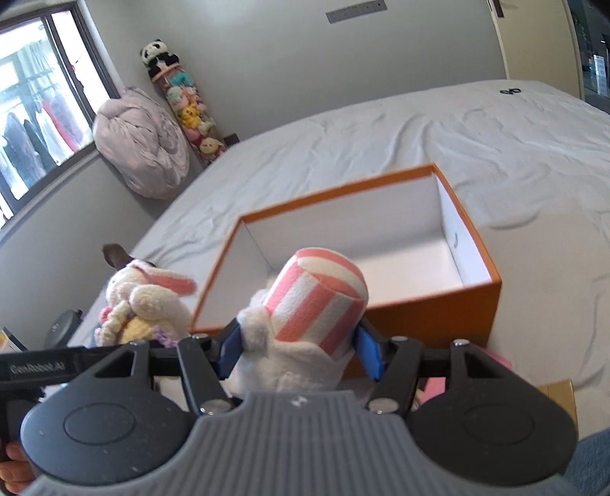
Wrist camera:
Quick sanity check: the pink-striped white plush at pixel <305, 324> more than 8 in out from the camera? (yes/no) no
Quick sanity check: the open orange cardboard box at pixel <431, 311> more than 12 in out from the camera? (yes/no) no
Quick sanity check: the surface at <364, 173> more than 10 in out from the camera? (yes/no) yes
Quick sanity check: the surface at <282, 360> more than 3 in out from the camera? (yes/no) yes
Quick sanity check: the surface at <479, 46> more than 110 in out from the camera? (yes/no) no
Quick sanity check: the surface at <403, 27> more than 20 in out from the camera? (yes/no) yes
